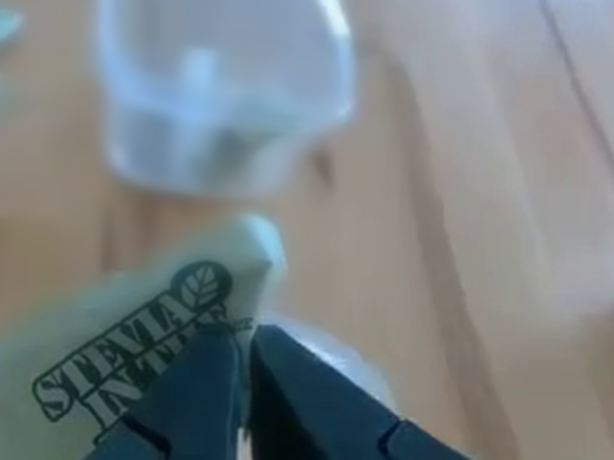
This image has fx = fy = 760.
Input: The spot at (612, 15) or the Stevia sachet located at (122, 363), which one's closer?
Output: the Stevia sachet located at (122, 363)
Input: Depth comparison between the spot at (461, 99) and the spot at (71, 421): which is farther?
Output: the spot at (461, 99)
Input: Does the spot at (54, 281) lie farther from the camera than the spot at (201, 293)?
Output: yes
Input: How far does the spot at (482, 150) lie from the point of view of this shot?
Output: 33.9 centimeters
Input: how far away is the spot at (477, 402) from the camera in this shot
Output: 26.3 centimeters
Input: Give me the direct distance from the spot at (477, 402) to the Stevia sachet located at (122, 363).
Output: 18.2 centimeters
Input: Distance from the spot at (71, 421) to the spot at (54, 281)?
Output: 14.1 centimeters
